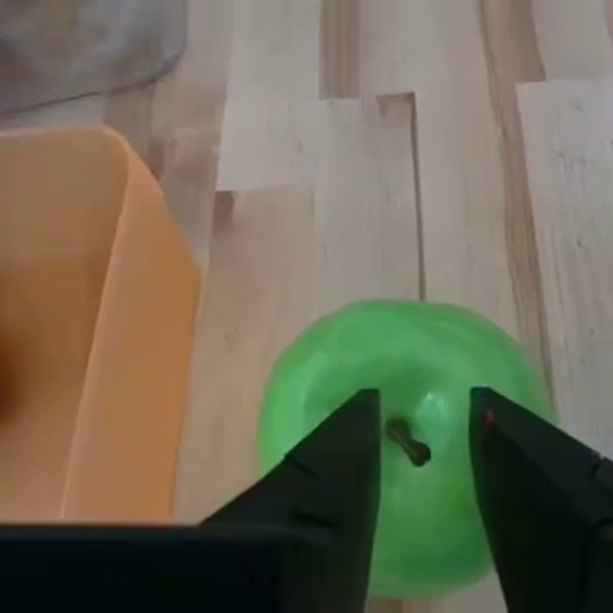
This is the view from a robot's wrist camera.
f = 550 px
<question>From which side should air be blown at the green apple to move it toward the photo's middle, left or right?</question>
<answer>Right</answer>
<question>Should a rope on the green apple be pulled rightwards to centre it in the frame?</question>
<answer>No</answer>
